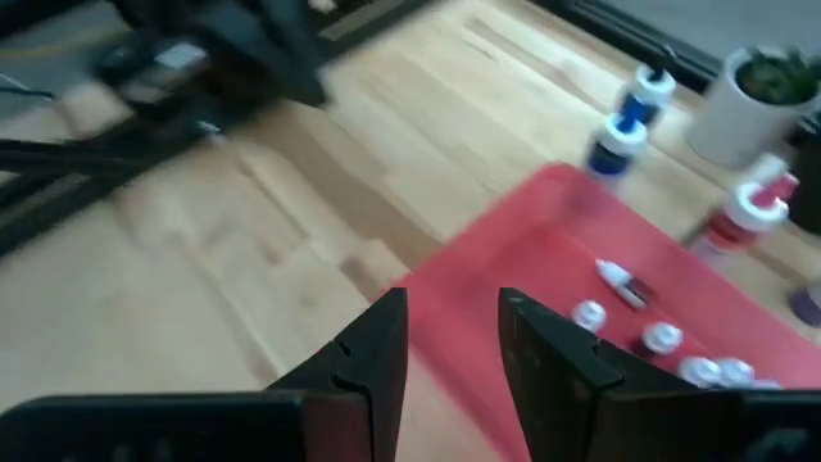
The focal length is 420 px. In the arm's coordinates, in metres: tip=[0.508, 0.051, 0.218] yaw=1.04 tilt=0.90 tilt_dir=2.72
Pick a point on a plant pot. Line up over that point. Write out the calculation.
Plant pot: at (739, 126)
Spot straight below the gripper: (472, 413)
Gap right in the image ≈ 0.243 m
Gap up in the image ≈ 0.222 m
Image right, in the arm's axes = (cos(yaw), sin(yaw)) = (cos(1.04), sin(1.04)) = (0.506, 0.862)
Image up, in the arm's axes = (-sin(yaw), cos(yaw)) = (-0.862, 0.506)
Move = gap right * image right + gap up * image up = 0.243 * (0.506, 0.862) + 0.222 * (-0.862, 0.506) = (-0.068, 0.322) m
Goal = tip + move = (0.508, 0.051) + (-0.068, 0.322) = (0.440, 0.373) m
Distance to move = sqrt((-0.068)^2 + 0.322^2) = 0.329 m
Lined up before moving (within 0.02 m)? 0.329 >= 0.02, so no
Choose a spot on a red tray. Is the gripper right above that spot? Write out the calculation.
Red tray: at (559, 225)
Spot straight below the gripper: (472, 413)
Gap right in the image ≈ 0.087 m
Gap up in the image ≈ 0.154 m
Image right, in the arm's axes = (cos(yaw), sin(yaw)) = (cos(1.04), sin(1.04)) = (0.506, 0.862)
Image up, in the arm's axes = (-sin(yaw), cos(yaw)) = (-0.862, 0.506)
Move = gap right * image right + gap up * image up = 0.087 * (0.506, 0.862) + 0.154 * (-0.862, 0.506) = (-0.089, 0.153) m
Goal = tip + move = (0.508, 0.051) + (-0.089, 0.153) = (0.419, 0.204) m
Distance to move = sqrt((-0.089)^2 + 0.153^2) = 0.177 m
Lined up (within 0.02 m)? 0.177 >= 0.02, so no
